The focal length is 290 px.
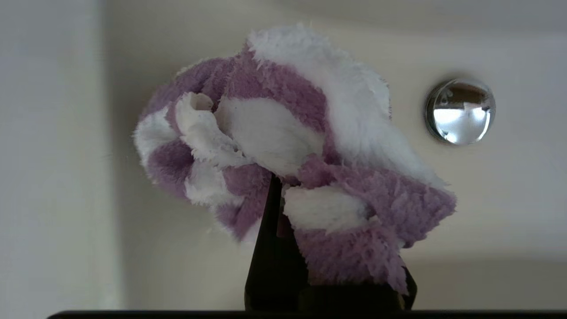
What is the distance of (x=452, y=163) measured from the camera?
0.302 metres

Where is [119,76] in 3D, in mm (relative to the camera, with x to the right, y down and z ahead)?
(-131, -69, 227)

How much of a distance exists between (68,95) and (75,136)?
1.26 inches

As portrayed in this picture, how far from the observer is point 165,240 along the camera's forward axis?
9.65 inches

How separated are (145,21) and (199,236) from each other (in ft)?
0.611

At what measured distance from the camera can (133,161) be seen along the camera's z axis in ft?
0.759

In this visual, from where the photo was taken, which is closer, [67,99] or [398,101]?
[67,99]

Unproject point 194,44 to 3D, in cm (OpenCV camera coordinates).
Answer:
(-7.8, -10.3, 24.8)

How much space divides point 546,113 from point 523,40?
0.079m

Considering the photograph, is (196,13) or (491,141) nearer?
(196,13)

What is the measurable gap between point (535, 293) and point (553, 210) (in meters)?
0.091

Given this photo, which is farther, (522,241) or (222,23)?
(522,241)

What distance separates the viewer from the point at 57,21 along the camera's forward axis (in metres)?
0.217

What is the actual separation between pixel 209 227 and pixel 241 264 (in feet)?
0.163

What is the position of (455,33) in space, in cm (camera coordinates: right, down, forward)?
(17.1, -13.0, 28.5)

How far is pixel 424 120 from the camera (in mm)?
298

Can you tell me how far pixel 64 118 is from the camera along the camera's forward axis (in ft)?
0.717

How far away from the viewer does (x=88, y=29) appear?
0.220 meters

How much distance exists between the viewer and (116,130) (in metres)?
0.228

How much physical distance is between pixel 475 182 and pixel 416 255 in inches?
3.94

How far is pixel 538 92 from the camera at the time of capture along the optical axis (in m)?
0.294
